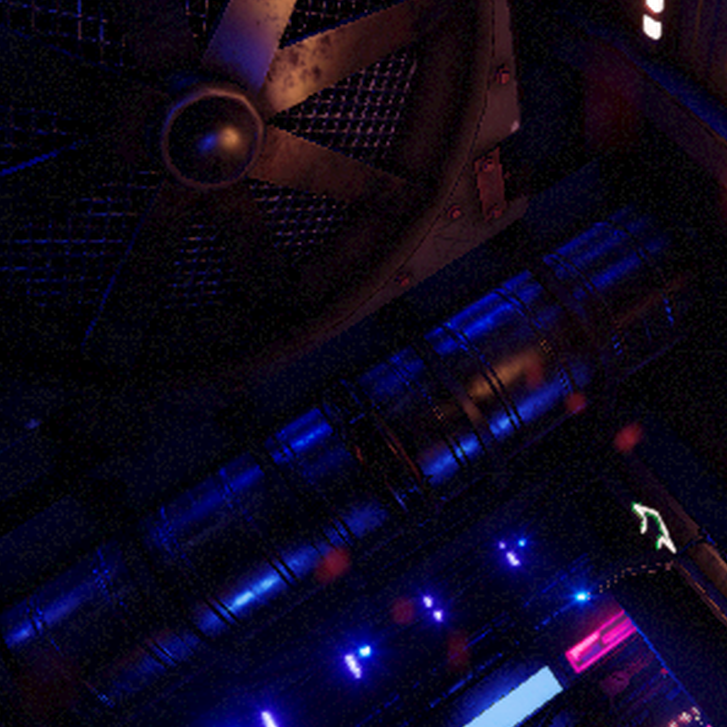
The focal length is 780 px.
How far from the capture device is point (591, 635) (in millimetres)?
26656

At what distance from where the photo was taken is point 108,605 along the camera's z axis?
781 centimetres

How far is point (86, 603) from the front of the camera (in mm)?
7874

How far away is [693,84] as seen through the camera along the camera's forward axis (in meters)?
6.15

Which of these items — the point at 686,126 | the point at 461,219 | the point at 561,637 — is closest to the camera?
the point at 686,126

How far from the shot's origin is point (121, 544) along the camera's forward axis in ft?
26.0

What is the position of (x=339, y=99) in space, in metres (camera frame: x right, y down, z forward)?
(-0.11, -1.87, 6.20)

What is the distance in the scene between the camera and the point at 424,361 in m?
8.17

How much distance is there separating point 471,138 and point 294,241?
1.67m

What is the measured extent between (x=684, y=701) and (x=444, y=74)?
40068 mm

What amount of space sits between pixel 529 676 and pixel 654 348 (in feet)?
69.7

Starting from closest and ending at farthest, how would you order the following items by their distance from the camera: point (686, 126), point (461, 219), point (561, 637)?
point (686, 126) → point (461, 219) → point (561, 637)

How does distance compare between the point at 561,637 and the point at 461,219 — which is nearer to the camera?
the point at 461,219

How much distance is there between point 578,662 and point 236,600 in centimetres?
2258

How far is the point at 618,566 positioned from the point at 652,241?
4.19 m

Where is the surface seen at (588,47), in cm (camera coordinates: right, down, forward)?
(191, -258, 677)

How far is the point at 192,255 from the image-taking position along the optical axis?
651 centimetres

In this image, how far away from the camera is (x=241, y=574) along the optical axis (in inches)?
309

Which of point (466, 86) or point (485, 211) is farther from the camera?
point (485, 211)

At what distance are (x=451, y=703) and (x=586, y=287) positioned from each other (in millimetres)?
22454

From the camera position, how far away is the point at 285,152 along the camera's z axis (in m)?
5.86

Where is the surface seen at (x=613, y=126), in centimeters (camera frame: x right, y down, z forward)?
(274, -252, 862)

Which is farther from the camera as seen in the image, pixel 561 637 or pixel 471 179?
pixel 561 637
